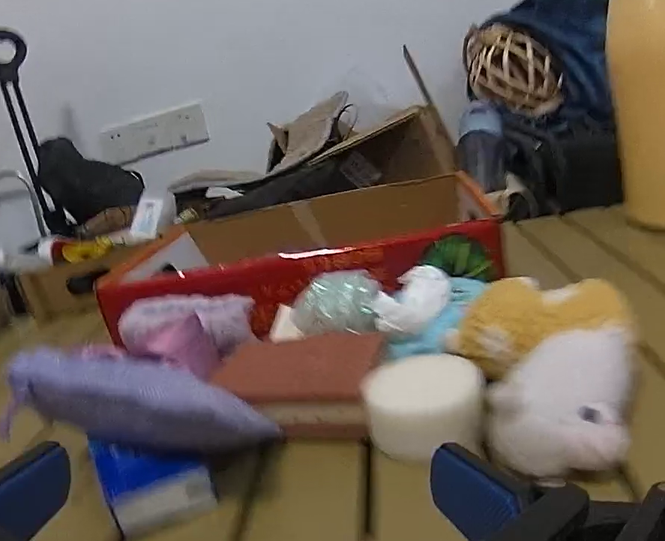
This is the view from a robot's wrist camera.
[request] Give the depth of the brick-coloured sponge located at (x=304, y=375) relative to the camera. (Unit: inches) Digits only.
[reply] 12.2
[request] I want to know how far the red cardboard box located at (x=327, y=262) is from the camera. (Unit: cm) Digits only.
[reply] 40.2
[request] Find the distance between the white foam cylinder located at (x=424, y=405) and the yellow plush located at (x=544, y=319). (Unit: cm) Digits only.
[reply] 7.5
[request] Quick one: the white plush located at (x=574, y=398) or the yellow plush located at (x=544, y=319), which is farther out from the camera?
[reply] yellow plush
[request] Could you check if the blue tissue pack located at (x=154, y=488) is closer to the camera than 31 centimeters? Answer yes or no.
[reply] yes
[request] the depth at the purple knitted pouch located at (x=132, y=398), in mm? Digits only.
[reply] 234
